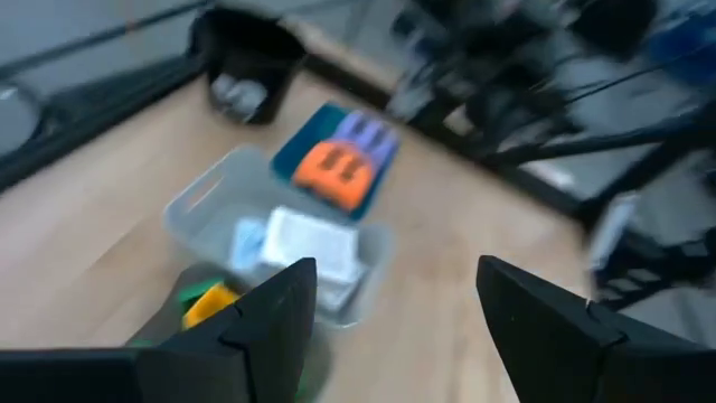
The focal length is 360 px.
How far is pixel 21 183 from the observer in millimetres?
350

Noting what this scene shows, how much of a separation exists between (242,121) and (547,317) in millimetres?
511

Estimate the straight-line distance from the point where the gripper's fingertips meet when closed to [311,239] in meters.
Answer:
0.260

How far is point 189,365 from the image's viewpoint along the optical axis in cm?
4.3

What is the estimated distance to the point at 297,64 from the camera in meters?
0.483

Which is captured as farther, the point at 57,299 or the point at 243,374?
the point at 57,299

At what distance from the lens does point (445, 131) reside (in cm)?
69.4

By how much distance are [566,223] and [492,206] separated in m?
0.173

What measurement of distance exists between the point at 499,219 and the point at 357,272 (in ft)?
1.133

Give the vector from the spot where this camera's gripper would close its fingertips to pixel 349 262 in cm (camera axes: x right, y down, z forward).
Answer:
(-2.2, 3.7, 25.2)

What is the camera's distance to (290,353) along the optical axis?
80 mm

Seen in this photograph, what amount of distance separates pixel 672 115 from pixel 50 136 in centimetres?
87.4

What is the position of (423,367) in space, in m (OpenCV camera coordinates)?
(0.067, 0.175, 0.390)

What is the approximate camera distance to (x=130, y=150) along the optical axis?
0.418 meters

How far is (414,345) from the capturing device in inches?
15.84

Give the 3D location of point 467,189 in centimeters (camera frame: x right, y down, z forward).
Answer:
(18.3, -2.8, 62.6)

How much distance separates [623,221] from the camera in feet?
2.117

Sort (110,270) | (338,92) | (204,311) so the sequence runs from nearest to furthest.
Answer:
(204,311) < (110,270) < (338,92)

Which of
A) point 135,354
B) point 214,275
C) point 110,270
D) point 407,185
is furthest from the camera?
point 407,185

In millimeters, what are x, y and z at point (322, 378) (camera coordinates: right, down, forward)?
(-37, 165, 344)

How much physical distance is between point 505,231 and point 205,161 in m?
0.463

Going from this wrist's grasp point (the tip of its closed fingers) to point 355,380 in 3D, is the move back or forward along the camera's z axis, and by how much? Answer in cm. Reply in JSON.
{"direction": "forward", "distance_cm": 24.5}

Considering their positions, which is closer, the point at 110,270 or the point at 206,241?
the point at 110,270

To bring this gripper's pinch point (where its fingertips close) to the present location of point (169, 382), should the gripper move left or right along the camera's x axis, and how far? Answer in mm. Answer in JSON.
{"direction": "left", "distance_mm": 31}

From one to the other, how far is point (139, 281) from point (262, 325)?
1.090 ft

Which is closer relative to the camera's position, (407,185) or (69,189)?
(69,189)

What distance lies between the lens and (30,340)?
279 millimetres
